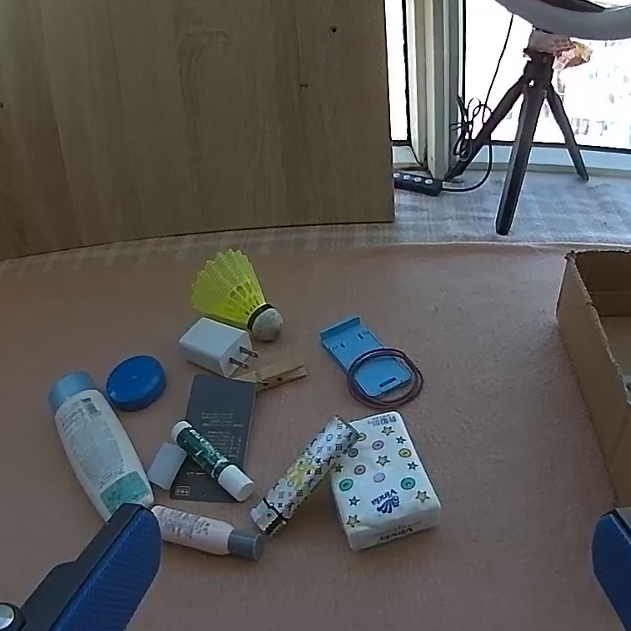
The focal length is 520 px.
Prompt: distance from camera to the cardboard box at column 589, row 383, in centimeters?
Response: 33.1 cm.

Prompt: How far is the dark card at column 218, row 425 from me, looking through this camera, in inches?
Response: 13.5 in.

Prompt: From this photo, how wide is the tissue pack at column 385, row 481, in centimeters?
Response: 5.5 cm.

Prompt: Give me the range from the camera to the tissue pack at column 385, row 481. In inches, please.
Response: 11.1 in.

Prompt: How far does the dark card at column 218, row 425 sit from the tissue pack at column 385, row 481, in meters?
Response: 0.131 m.

